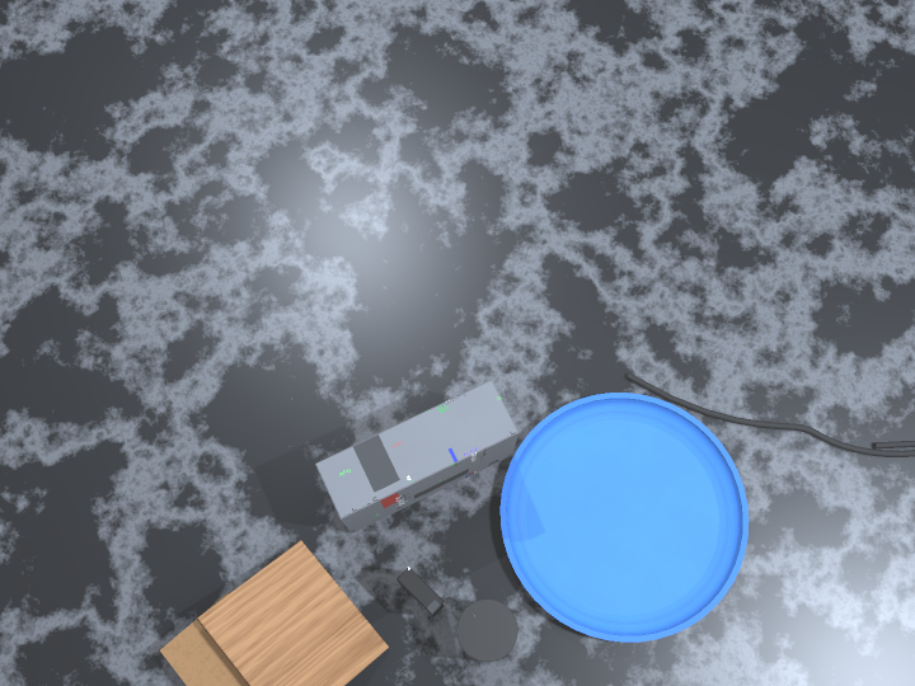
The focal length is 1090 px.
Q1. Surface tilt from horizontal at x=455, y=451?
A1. 0 degrees

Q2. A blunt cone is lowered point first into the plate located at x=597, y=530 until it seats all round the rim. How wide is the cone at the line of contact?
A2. 17 cm

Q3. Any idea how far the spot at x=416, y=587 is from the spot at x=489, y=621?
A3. 5 cm

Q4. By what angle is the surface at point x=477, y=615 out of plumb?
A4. 90 degrees

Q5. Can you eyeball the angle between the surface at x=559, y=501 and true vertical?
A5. 90 degrees

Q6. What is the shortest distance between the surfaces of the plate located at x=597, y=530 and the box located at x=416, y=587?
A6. 5 cm

